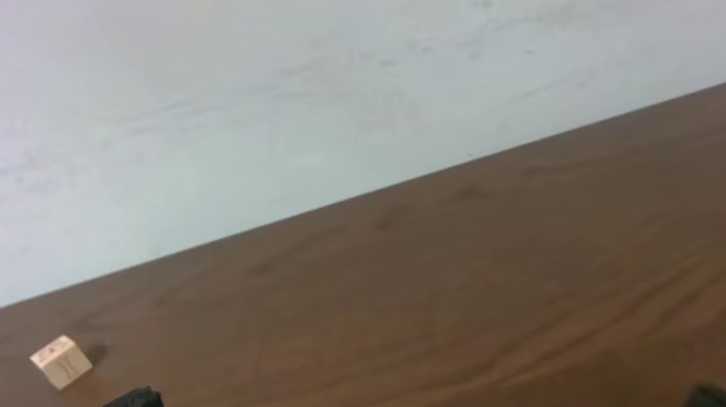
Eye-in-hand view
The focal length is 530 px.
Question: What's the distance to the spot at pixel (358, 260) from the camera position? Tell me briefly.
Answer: Close to 502 millimetres.

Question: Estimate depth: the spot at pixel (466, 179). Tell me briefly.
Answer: It's roughly 583 millimetres from the lens.

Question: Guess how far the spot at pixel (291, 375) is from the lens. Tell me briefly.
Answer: The depth is 384 millimetres.

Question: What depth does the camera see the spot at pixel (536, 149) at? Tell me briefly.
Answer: The depth is 589 millimetres.

